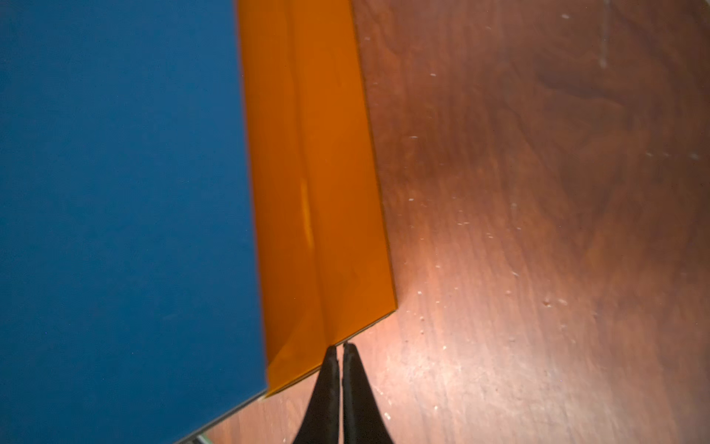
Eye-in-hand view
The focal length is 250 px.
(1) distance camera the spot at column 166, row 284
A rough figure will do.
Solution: Looks like 3 inches.
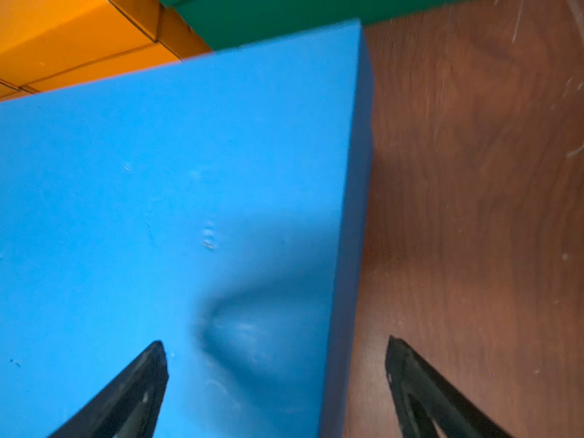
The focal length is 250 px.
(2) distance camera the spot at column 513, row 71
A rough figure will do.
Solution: Looks like 7 inches.
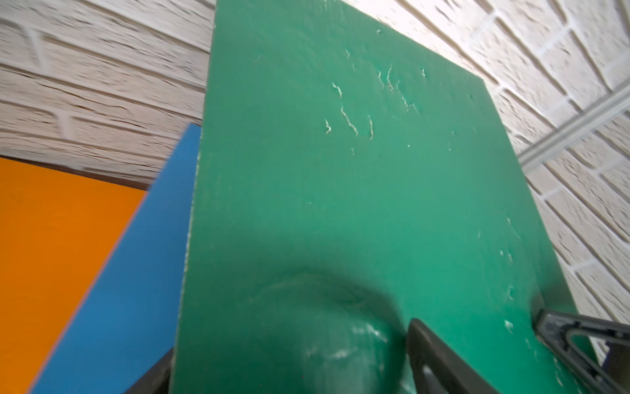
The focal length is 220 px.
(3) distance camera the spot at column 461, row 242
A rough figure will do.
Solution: Looks like 5 inches.
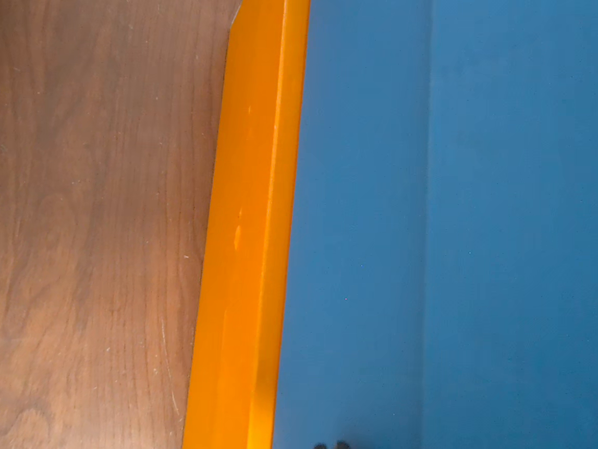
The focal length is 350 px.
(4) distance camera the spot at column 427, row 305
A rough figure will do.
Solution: Looks like 3 inches.
